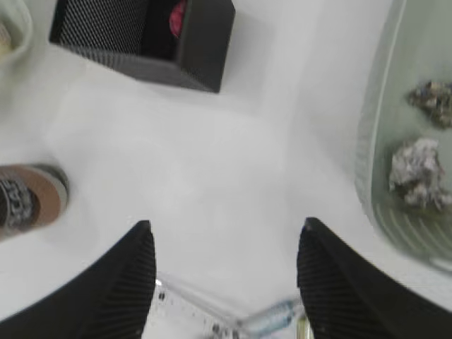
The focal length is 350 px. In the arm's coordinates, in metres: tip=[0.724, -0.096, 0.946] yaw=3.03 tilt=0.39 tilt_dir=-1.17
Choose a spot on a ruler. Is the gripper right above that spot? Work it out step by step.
Ruler: pixel (191, 313)
Going straight down, the gripper lands at: (258, 170)
Error right in the image ≈ -0.052 m
Error up in the image ≈ -0.117 m
Image right, in the arm's axes = (cos(yaw), sin(yaw)) = (cos(3.03), sin(3.03)) = (-0.994, 0.111)
Image up, in the arm's axes = (-sin(yaw), cos(yaw)) = (-0.111, -0.994)
Move = error right * image right + error up * image up = -0.052 * (-0.994, 0.111) + (-0.117) * (-0.111, -0.994) = (0.065, 0.111) m
Target = tip + move = (0.724, -0.096) + (0.065, 0.111) = (0.789, 0.015) m
Distance to move = sqrt(0.065^2 + 0.111^2) = 0.129 m
Lined up (within 0.02 m)? 0.129 >= 0.02, so no
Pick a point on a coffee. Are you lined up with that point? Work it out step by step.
Coffee: pixel (28, 194)
Going straight down, the gripper lands at: (258, 170)
Error right in the image ≈ -0.161 m
Error up in the image ≈ -0.014 m
Image right, in the arm's axes = (cos(yaw), sin(yaw)) = (cos(3.03), sin(3.03)) = (-0.994, 0.111)
Image up, in the arm's axes = (-sin(yaw), cos(yaw)) = (-0.111, -0.994)
Move = error right * image right + error up * image up = -0.161 * (-0.994, 0.111) + (-0.014) * (-0.111, -0.994) = (0.162, -0.004) m
Target = tip + move = (0.724, -0.096) + (0.162, -0.004) = (0.886, -0.100) m
Distance to move = sqrt(0.162^2 + (-0.004)^2) = 0.162 m
Lined up (within 0.02 m)? 0.162 >= 0.02, so no
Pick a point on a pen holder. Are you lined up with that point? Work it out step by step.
Pen holder: pixel (142, 36)
Going straight down, the gripper lands at: (258, 170)
Error right in the image ≈ -0.095 m
Error up in the image ≈ 0.107 m
Image right, in the arm's axes = (cos(yaw), sin(yaw)) = (cos(3.03), sin(3.03)) = (-0.994, 0.111)
Image up, in the arm's axes = (-sin(yaw), cos(yaw)) = (-0.111, -0.994)
Move = error right * image right + error up * image up = -0.095 * (-0.994, 0.111) + 0.107 * (-0.111, -0.994) = (0.083, -0.117) m
Target = tip + move = (0.724, -0.096) + (0.083, -0.117) = (0.807, -0.213) m
Distance to move = sqrt(0.083^2 + (-0.117)^2) = 0.143 m
Lined up (within 0.02 m)? 0.143 >= 0.02, so no
